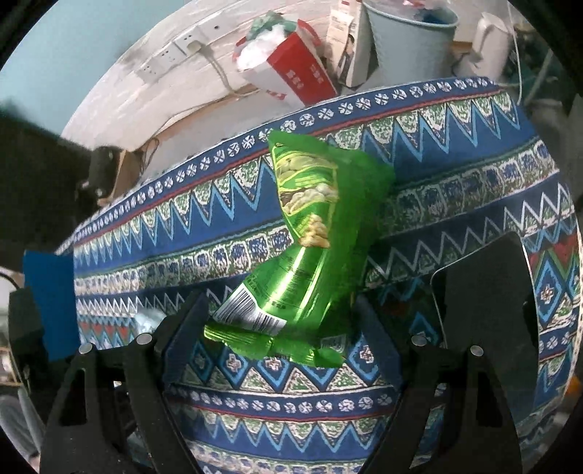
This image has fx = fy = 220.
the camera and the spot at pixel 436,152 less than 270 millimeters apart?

Yes.

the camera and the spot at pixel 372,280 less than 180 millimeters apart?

Yes.

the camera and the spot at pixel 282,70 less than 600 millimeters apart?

Yes.

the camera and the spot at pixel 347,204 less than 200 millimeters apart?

Yes.

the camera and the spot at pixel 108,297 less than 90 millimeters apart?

No.

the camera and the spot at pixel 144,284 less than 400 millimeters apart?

Yes.

